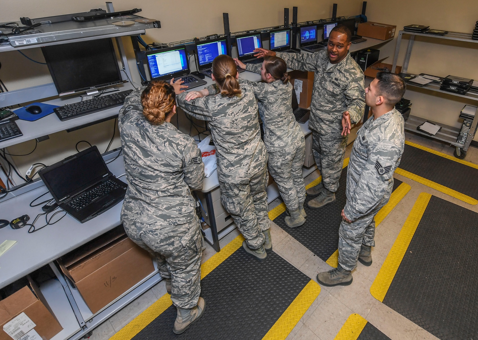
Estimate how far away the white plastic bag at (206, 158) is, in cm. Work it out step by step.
Endpoints: (204, 138), (212, 172)
Actual size ≈ 29.9 cm
Apparent size = √((212 - 204)² + (172 - 138)²) = 35 px
Focal length ≈ 280 px
Distance = focal length × actual size / apparent size = 280 × 29.9 / 35 = 239.2 cm
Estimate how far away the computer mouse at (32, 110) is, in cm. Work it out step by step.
Endpoints: (25, 109), (41, 109)
Actual size ≈ 10.5 cm
Apparent size = 41 - 25 = 16 px
Distance = focal length × actual size / apparent size = 280 × 10.5 / 16 = 183.8 cm
